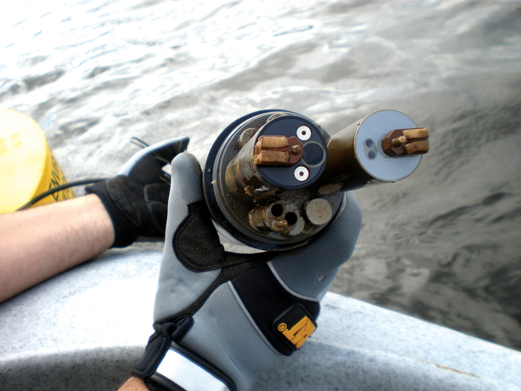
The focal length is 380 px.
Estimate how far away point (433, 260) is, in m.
0.393
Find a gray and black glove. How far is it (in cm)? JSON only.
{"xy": [140, 192], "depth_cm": 39.0}
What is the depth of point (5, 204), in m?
0.389
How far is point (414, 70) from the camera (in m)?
0.553
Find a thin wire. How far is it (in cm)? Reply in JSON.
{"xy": [59, 189], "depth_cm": 40.4}
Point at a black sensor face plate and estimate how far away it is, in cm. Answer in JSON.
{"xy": [239, 210], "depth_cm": 23.2}
